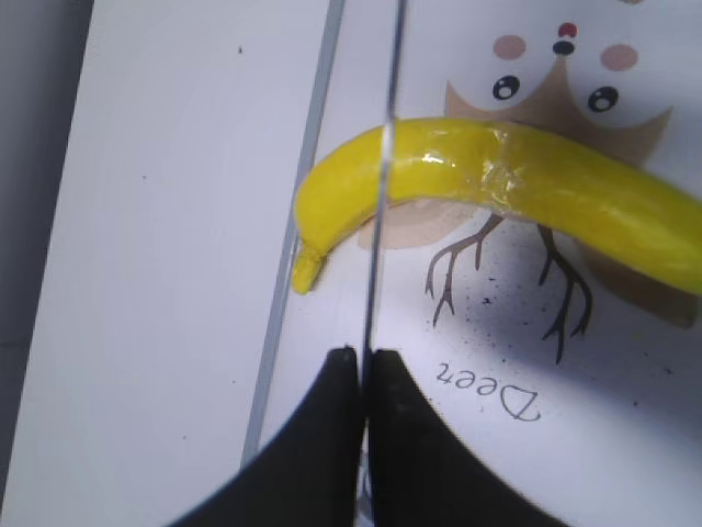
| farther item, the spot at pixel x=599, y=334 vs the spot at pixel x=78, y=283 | The spot at pixel x=78, y=283. |
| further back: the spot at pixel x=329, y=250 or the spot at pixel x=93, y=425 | The spot at pixel x=93, y=425. |
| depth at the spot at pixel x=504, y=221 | 0.238 meters. |
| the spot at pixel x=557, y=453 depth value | 0.233 meters. |
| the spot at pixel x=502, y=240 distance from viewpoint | 0.238 meters. |
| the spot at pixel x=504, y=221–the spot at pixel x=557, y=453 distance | 0.102 meters. |
